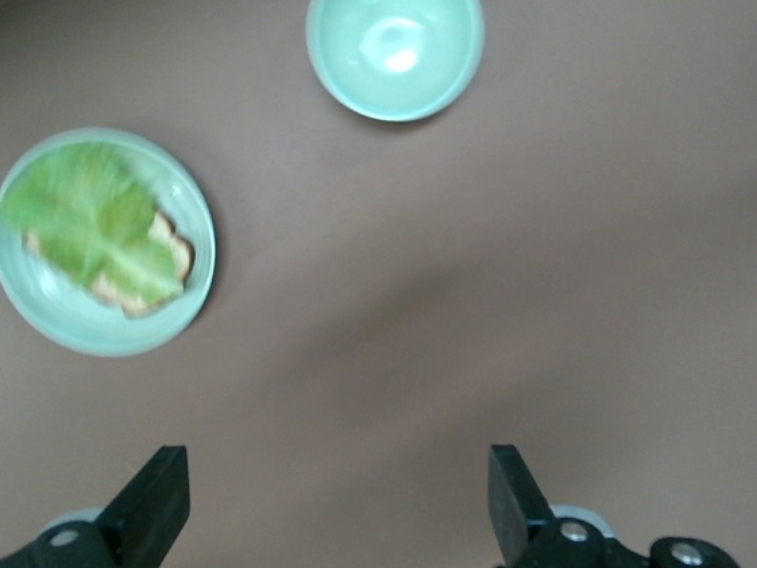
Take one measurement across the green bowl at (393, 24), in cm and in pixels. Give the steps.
True size ≈ 14.2 cm
Edge pixels: (306, 31), (483, 31)
Size in pixels = 483 − 306 = 177 px
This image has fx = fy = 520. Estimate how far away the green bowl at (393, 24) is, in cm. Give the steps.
Depth = focal length × true size / size in pixels = 520 × 14.2 / 177 = 41.7 cm
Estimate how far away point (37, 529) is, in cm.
54.0
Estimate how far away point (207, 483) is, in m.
0.534
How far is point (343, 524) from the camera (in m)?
0.544
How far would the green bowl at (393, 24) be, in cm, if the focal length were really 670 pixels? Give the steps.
Depth = focal length × true size / size in pixels = 670 × 14.2 / 177 = 53.8 cm
